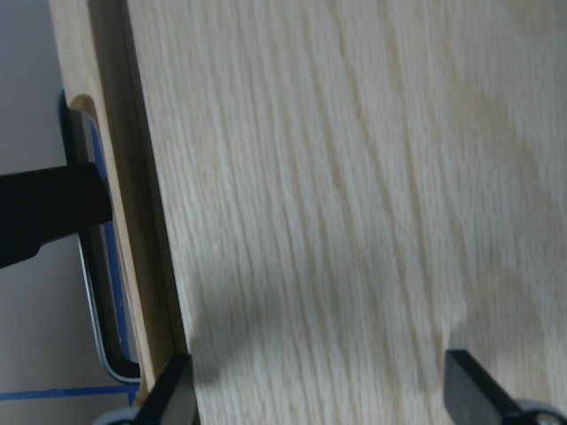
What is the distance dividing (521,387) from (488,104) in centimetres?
10.2

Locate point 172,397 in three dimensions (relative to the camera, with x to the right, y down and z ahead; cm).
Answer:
(-3.3, 5.3, 12.0)

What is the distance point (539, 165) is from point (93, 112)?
0.161 metres

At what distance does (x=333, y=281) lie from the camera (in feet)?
0.493

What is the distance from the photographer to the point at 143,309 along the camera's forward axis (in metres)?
0.154

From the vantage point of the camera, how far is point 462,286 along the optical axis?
5.74 inches

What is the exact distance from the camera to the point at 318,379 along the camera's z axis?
0.155 meters

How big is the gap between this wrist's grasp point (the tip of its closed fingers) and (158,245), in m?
0.079

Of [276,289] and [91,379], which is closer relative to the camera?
[276,289]

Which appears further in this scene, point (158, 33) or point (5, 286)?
point (5, 286)

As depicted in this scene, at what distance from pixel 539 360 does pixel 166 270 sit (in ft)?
0.476

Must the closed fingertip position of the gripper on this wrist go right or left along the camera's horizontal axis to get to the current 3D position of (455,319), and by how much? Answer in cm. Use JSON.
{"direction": "right", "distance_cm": 4.9}

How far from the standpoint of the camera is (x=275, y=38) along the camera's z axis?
0.142 metres

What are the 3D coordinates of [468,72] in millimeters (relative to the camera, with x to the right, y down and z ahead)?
(61, -47, 136)

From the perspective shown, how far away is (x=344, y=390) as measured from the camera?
0.155 meters

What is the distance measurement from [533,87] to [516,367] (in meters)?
0.099

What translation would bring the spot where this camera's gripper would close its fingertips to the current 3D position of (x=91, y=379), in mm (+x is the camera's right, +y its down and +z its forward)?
(-240, 138, 324)

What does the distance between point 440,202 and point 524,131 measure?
0.036m

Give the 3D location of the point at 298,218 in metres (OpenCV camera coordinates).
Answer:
(0.005, 0.002, 0.149)

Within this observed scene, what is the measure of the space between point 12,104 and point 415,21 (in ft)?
1.508

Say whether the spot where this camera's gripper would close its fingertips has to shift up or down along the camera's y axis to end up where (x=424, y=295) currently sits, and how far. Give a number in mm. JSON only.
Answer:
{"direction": "up", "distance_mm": 29}

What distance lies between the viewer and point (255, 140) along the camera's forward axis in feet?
0.481

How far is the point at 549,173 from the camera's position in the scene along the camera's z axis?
13.8 centimetres

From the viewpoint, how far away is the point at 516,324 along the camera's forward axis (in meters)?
0.146

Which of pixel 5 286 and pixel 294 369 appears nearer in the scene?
pixel 294 369
